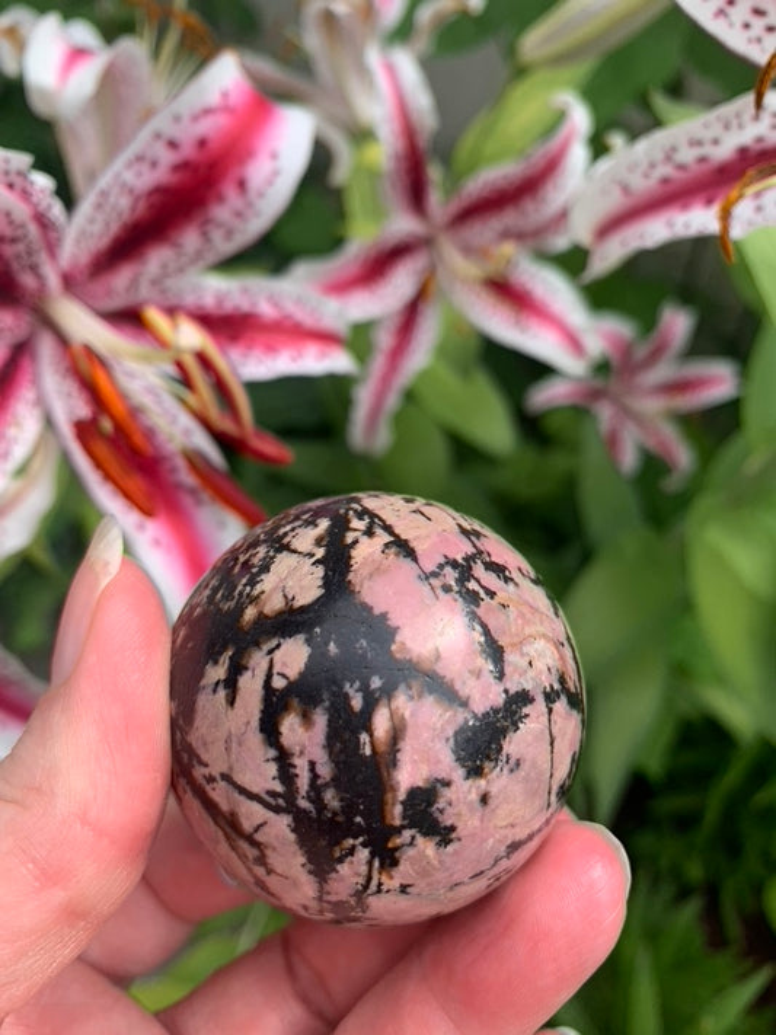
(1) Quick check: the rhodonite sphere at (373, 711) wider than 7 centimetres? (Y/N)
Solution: N
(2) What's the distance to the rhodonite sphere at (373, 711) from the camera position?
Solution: Roughly 22 centimetres.
